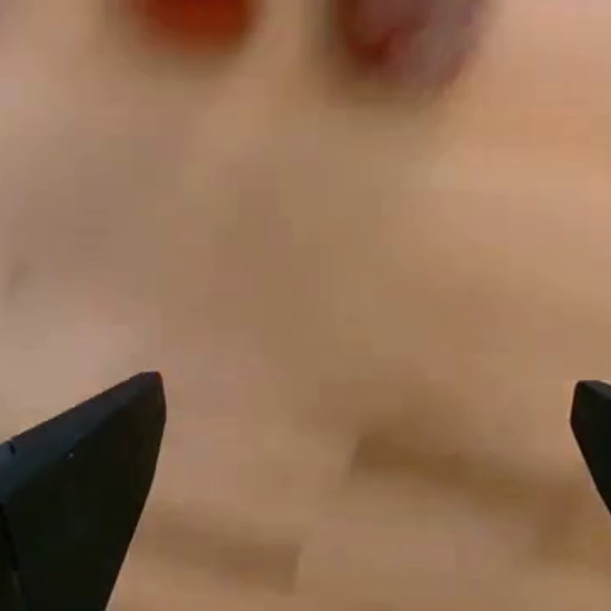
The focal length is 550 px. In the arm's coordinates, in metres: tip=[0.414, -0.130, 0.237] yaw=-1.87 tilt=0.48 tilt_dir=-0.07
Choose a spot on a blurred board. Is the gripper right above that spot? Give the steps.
Blurred board: at (336, 255)
Where the gripper would land: (395, 377)
Gap right in the image ≈ -0.038 m
Gap up in the image ≈ 0.079 m
Image right, in the arm's axes = (cos(yaw), sin(yaw)) = (cos(-1.87), sin(-1.87)) = (-0.295, -0.956)
Image up, in the arm's axes = (-sin(yaw), cos(yaw)) = (0.956, -0.295)
Move = gap right * image right + gap up * image up = -0.038 * (-0.295, -0.956) + 0.079 * (0.956, -0.295) = (0.087, 0.013) m
Goal = tip + move = (0.414, -0.130) + (0.087, 0.013) = (0.501, -0.117) m
Length of the move = sqrt(0.087^2 + 0.013^2) = 0.088 m
Lined up (within 0.02 m)? 0.088 >= 0.02, so no
